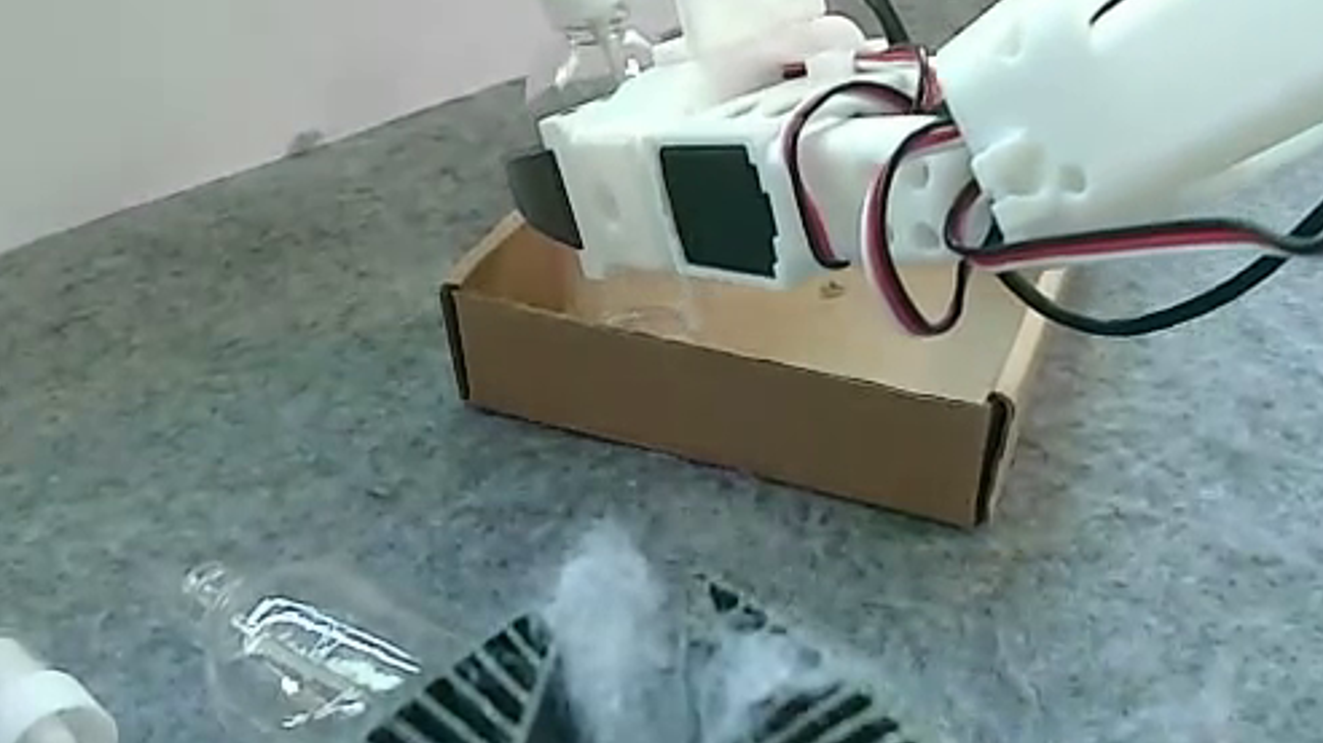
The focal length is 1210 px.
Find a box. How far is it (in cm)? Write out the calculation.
Pixel: (801, 387)
Edges: (450, 274), (1022, 412)
Size in pixels = sqrt((1022 - 450)^2 + (412 - 274)^2) = 588 px
True size ≈ 15.1 cm
Depth = focal length * true size / size in pixels = 1210 * 15.1 / 588 = 31.1 cm
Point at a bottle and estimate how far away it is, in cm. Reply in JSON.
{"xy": [304, 647], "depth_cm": 27.9}
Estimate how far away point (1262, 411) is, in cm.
32.8
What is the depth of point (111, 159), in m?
0.447
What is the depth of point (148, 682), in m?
0.273
